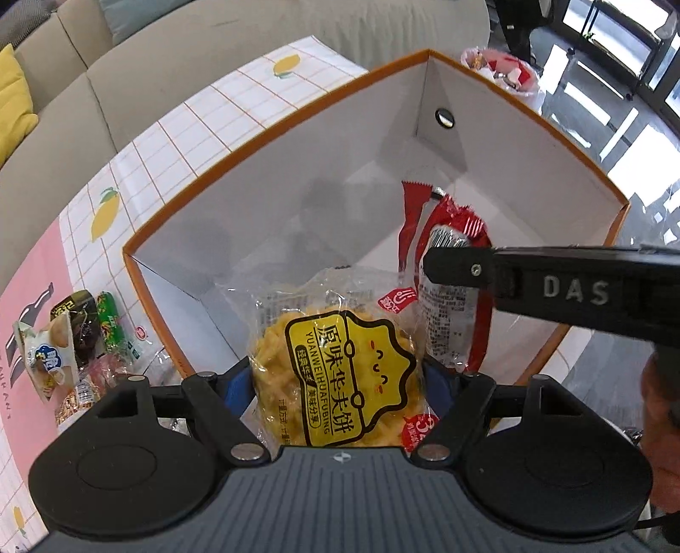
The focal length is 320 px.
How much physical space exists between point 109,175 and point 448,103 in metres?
0.448

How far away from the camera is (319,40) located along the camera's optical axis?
465mm

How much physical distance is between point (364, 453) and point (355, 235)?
238mm

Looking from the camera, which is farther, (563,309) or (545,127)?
(545,127)

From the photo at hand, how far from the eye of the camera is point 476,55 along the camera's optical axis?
0.635 m

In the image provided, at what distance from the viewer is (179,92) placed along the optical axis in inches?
15.65

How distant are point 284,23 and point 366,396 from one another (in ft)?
2.082

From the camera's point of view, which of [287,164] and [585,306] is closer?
[585,306]

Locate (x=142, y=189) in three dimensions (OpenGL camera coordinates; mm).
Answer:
(-251, 120, -328)

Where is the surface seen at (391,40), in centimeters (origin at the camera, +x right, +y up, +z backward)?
(10.9, 53.8, -54.1)

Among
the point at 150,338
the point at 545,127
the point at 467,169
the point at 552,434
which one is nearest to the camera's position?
the point at 552,434

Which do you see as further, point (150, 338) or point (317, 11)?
point (317, 11)

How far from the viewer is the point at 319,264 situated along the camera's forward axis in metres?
0.278

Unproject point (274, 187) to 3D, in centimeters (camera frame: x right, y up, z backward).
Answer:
(-5.2, 7.5, -23.3)

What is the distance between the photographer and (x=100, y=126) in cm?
41.2

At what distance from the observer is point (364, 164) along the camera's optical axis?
0.988 feet

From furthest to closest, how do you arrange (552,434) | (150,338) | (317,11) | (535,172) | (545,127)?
(317,11) > (150,338) > (535,172) > (545,127) > (552,434)

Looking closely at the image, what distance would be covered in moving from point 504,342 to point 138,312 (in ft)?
1.140

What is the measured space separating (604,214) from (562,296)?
7.87 inches

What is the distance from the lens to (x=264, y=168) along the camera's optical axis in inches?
8.26

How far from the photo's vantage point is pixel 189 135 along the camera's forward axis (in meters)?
0.352

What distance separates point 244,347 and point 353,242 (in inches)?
5.24

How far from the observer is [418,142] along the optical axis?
1.034 ft
